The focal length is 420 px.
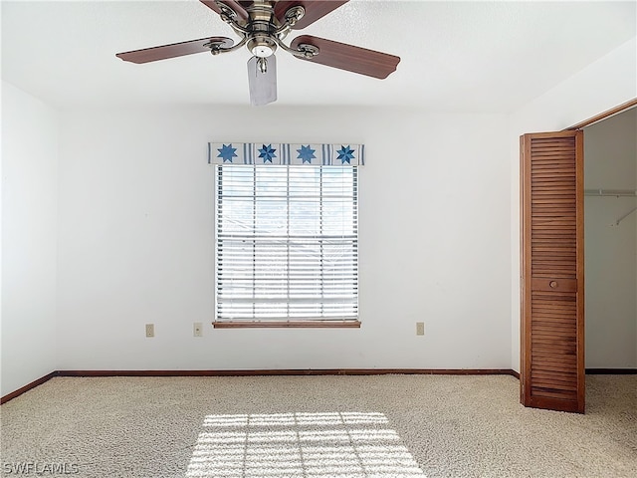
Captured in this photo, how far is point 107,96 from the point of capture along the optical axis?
126 inches

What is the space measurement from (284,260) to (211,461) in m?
1.71

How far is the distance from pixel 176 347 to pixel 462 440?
2319mm

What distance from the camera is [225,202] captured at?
3541 mm

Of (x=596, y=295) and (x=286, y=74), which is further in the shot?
(x=596, y=295)

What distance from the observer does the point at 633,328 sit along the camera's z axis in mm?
3645

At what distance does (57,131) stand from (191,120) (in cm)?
112

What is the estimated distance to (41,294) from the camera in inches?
130

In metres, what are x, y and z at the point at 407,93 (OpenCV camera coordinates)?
(0.67, -1.10, 3.15)

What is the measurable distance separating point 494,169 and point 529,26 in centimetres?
159

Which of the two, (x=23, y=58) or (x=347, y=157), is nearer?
(x=23, y=58)

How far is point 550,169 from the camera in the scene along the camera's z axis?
9.17 ft

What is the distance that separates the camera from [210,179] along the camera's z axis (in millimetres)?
3521

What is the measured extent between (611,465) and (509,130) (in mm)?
2557

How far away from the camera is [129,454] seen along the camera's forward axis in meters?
2.21

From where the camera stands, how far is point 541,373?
2.80 m

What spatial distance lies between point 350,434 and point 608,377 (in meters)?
2.49

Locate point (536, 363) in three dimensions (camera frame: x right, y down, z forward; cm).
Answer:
(147, 84, 281)

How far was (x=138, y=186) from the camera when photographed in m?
3.51

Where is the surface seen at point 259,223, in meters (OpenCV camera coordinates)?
(-0.50, -0.13, 3.53)
